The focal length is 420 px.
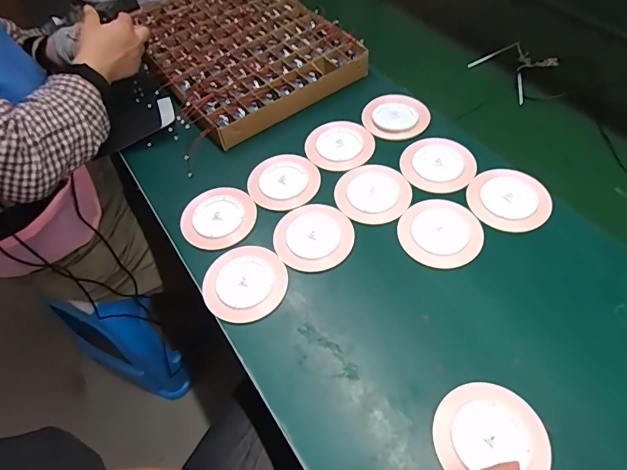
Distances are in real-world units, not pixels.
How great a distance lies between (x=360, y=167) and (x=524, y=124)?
0.27 m

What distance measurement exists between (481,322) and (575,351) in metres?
0.10

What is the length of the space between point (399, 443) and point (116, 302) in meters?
0.67

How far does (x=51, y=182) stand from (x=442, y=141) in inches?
20.67

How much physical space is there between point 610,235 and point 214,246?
490 millimetres

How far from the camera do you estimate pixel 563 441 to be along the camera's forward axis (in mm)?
425

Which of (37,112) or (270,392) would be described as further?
(37,112)

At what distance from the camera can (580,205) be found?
1.775ft

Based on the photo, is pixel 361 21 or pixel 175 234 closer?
pixel 175 234

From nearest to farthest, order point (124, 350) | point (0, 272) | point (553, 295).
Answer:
point (553, 295) < point (0, 272) < point (124, 350)

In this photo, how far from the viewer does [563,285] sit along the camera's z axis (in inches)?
18.93

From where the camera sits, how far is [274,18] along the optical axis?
781 mm

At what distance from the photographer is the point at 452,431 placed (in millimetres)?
402

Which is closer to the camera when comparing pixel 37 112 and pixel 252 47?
pixel 37 112

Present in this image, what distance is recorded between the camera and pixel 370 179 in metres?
0.58

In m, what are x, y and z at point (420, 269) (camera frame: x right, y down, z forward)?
(0.128, 0.041, 0.509)

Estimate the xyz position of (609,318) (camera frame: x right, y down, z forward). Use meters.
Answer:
(0.319, 0.090, 0.457)

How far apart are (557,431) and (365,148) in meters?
0.41

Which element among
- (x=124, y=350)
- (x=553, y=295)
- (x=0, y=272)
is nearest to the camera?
(x=553, y=295)

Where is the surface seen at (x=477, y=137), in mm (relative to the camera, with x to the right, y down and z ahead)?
(244, -145, 630)

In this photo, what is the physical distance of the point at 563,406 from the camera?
0.43 metres

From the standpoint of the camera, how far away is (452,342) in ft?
1.52

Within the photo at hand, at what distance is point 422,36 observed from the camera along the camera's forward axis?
1.36m
